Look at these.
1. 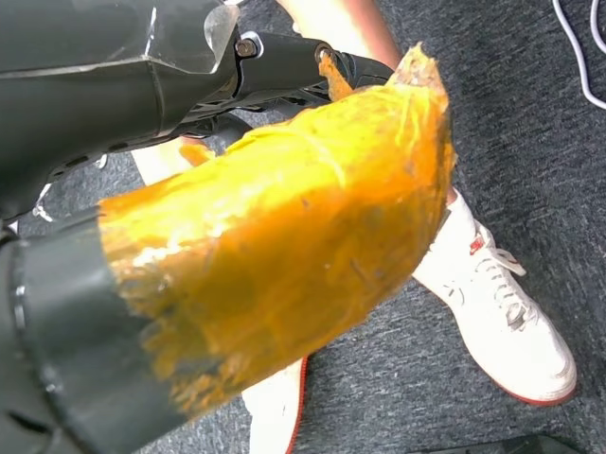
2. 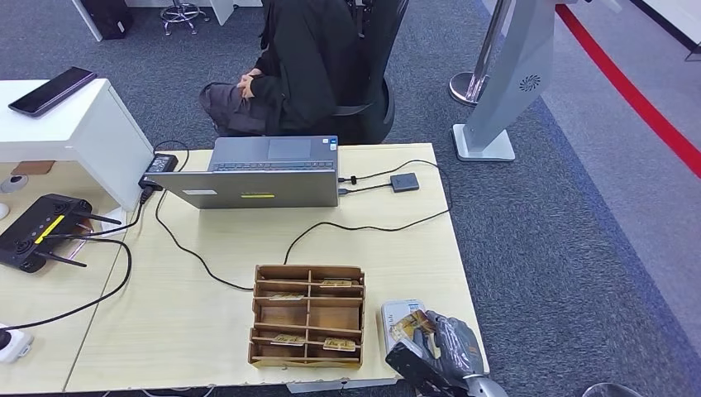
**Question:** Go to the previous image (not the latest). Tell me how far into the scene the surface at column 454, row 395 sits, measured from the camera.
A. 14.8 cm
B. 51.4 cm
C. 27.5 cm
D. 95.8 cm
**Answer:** B

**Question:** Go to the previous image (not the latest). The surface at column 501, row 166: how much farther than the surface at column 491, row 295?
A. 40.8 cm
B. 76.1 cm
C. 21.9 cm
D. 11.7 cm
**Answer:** D

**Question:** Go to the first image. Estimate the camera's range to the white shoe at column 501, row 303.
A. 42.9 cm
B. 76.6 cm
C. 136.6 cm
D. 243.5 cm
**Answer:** A

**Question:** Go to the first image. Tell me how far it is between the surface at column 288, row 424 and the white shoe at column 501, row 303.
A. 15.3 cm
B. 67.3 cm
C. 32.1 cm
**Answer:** C

